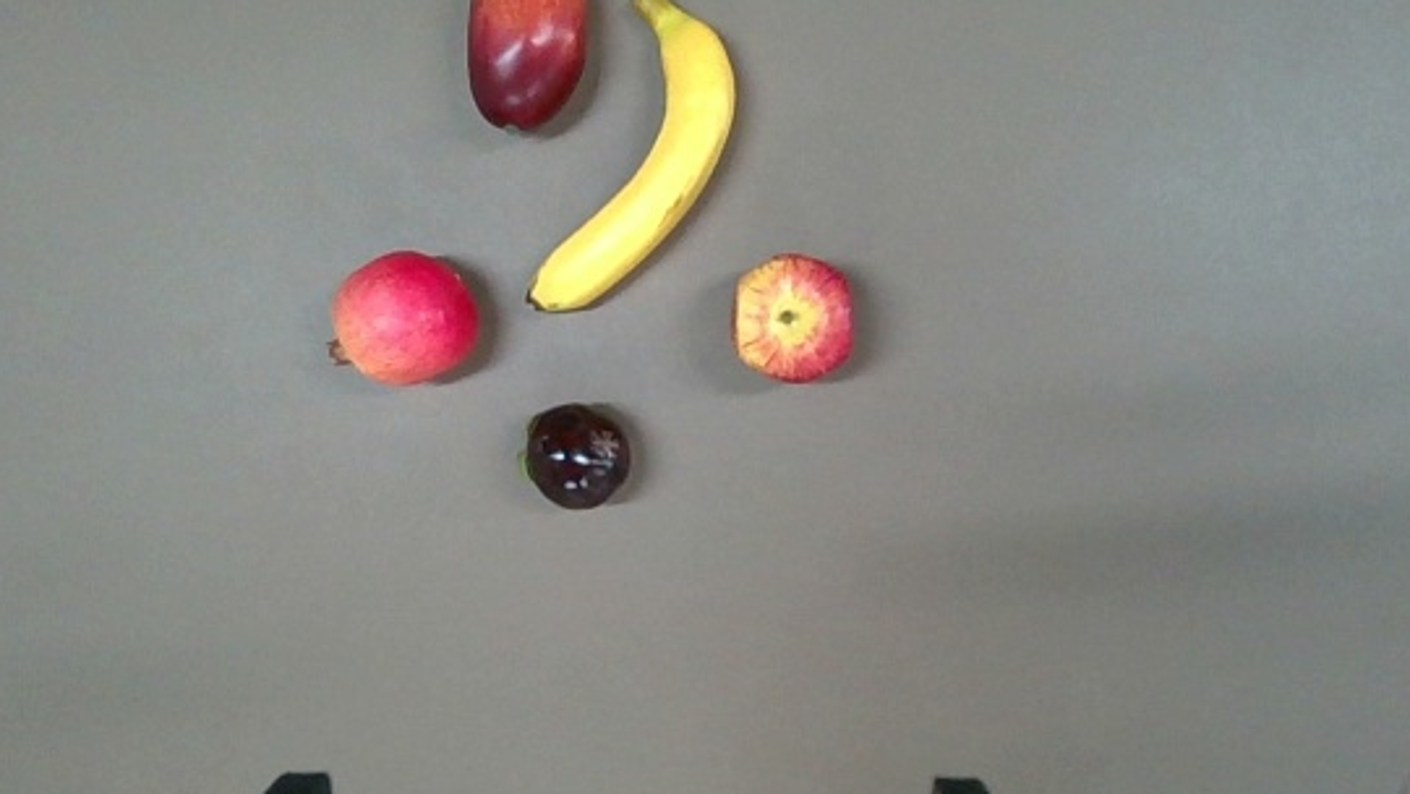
Which way in the image would the apple need to slide to cover the fruits, right or left?

left

Suppose the picture is spun 180°: on which side of the apple does the fruits land, left or right?

right

Sweeping a ruler's edge bottom-to-top across the picture, which object does it meet first, the banana or the fruits?

the fruits

Sorting the apple and the fruits by pixel row counted from the top, smallest first, which ends up first in the list: the fruits or the apple?

the apple

